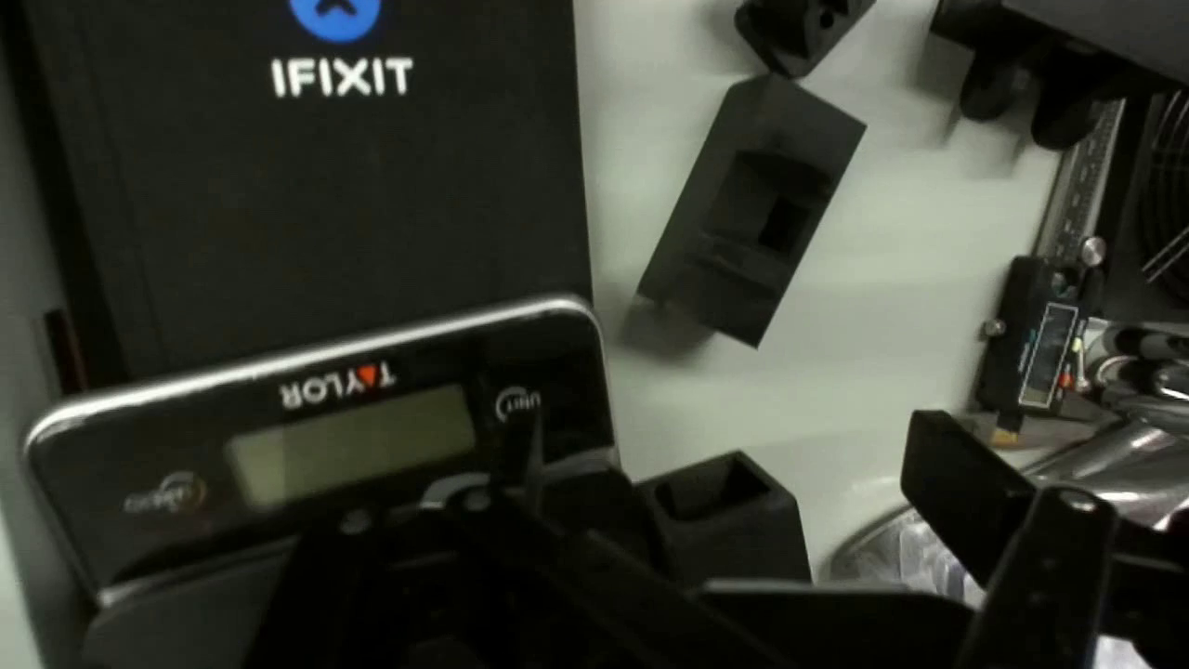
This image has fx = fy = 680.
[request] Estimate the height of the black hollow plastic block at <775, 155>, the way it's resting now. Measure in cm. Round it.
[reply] ~3cm
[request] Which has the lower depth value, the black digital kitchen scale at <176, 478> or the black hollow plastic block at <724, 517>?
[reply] The black digital kitchen scale
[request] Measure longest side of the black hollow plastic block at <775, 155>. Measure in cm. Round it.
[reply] ~7cm
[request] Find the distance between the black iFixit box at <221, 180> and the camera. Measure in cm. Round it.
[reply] ~17cm
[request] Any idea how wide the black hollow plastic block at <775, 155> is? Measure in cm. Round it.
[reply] ~4cm
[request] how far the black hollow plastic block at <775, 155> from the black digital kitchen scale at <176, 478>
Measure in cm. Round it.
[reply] ~18cm
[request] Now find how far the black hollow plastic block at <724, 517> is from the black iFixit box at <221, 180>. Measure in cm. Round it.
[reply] ~17cm
